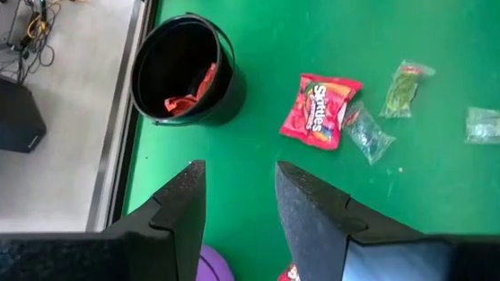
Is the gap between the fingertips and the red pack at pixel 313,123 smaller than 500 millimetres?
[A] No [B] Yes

B

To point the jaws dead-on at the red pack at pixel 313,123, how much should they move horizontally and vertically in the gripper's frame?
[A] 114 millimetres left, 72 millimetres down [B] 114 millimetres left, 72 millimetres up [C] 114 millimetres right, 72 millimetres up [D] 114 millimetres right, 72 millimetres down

D

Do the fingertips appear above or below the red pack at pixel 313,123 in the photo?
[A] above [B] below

B

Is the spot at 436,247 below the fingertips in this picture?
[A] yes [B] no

A

